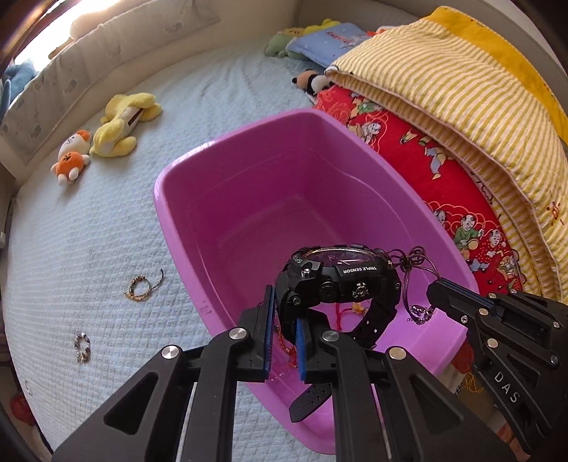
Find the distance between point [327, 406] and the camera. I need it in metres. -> approximately 0.194 m
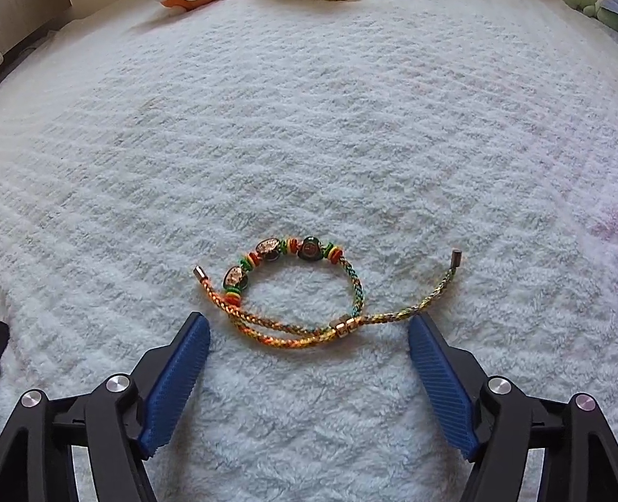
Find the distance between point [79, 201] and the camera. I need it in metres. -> approximately 0.160 m
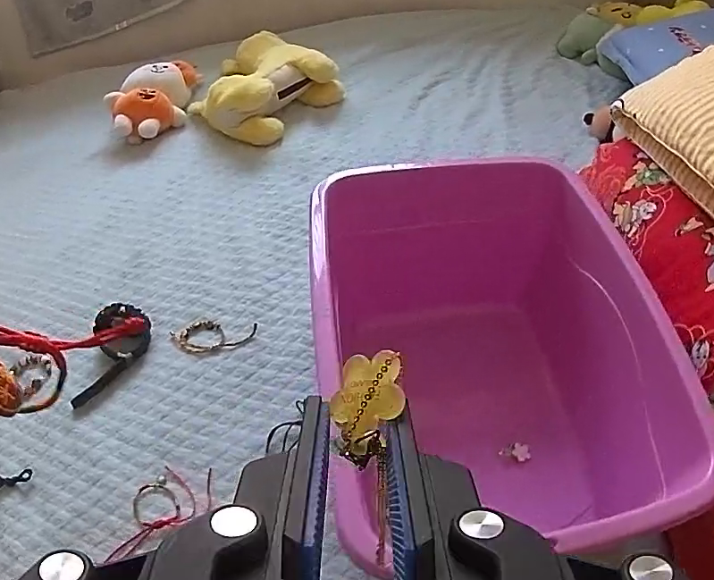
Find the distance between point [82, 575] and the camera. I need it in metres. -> approximately 0.061 m
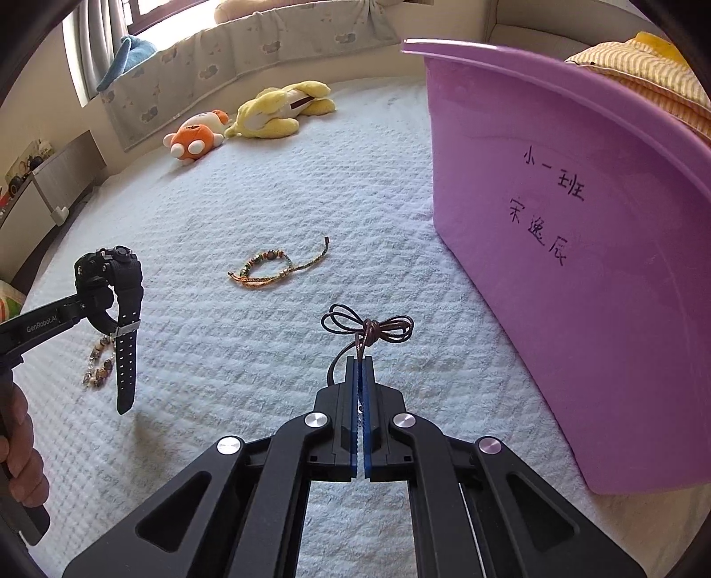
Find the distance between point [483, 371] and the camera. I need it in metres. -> approximately 0.172 m
